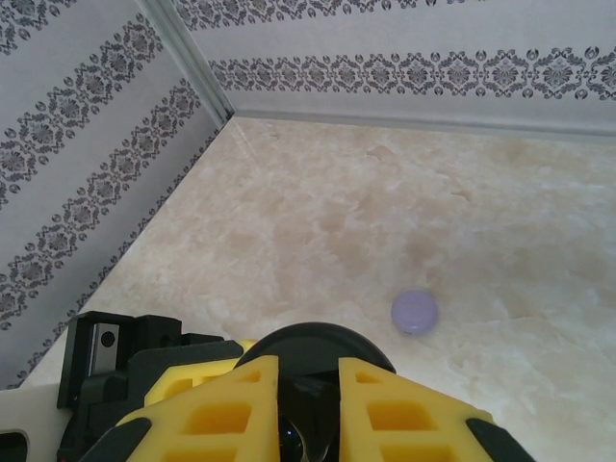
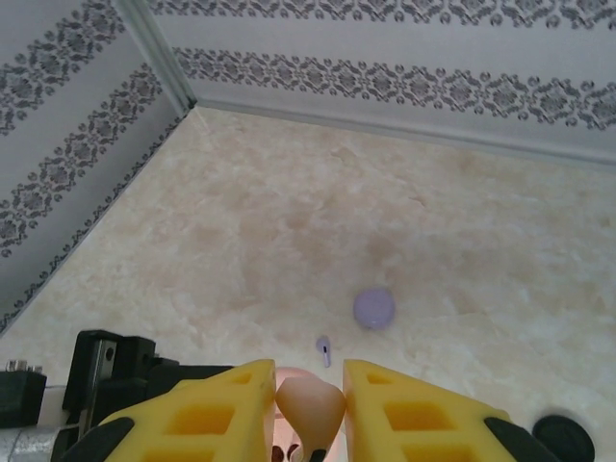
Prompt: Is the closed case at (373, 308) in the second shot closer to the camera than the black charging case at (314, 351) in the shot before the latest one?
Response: No.

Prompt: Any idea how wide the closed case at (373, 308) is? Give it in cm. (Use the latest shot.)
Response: 4.9 cm.

